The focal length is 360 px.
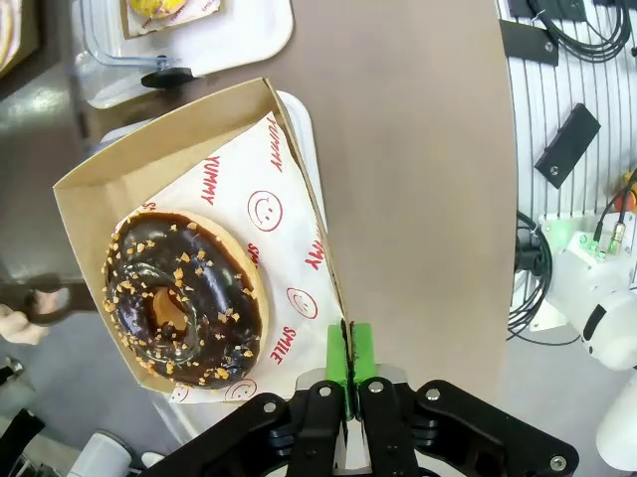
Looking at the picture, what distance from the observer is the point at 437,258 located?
0.457 metres

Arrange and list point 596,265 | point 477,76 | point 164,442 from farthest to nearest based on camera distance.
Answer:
1. point 164,442
2. point 596,265
3. point 477,76

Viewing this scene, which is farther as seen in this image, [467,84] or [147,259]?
[467,84]

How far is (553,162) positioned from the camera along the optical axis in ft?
1.652

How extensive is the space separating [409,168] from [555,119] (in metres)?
0.324

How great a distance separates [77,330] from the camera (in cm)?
180.6

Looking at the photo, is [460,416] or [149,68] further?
[149,68]

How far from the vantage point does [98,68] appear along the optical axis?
38.8 cm

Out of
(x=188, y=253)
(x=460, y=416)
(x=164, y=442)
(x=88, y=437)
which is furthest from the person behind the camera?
(x=88, y=437)

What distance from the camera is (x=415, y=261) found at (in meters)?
0.462

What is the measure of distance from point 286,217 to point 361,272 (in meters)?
0.342

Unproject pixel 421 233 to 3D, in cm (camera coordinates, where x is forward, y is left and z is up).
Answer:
(44.6, -13.2, 1.3)

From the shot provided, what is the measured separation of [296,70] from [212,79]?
103 mm

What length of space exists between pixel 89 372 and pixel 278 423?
8.313 ft

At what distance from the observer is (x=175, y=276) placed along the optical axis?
13.9 centimetres

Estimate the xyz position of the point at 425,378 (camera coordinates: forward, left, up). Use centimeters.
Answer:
(53.7, -17.3, -21.7)

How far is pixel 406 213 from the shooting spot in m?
0.437

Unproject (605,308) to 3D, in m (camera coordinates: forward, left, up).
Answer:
(0.404, -0.423, -0.096)

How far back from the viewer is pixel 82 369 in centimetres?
195.8

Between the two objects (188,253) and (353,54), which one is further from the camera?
(353,54)

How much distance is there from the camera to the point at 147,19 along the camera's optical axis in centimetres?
34.7

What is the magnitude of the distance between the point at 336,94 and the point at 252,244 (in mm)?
301

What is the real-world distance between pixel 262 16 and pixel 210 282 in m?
0.351
